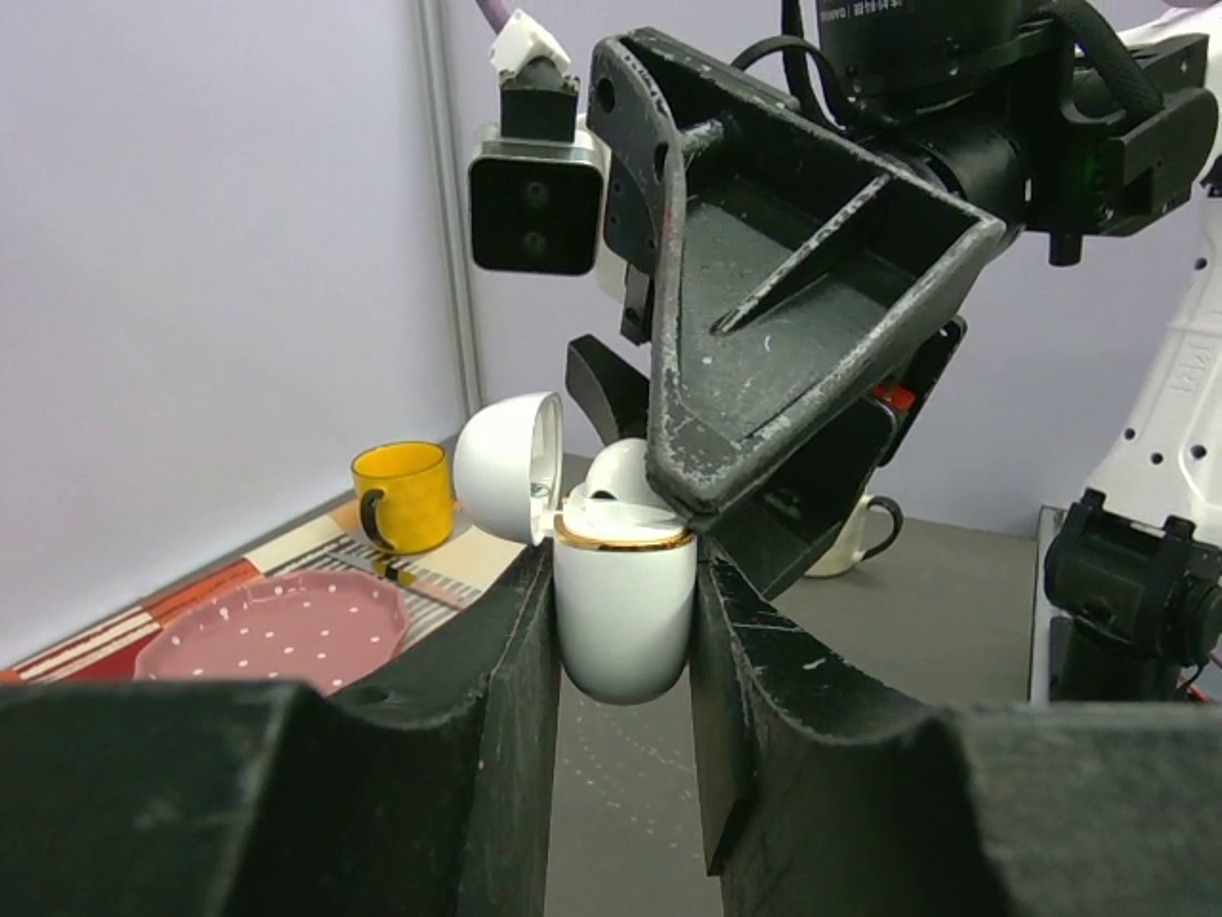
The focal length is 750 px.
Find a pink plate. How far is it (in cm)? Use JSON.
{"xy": [325, 629], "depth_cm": 59.6}
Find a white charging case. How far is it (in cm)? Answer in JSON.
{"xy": [621, 545], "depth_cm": 10.5}
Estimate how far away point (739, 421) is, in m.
0.118
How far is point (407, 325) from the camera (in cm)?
94.8
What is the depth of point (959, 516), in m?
0.806
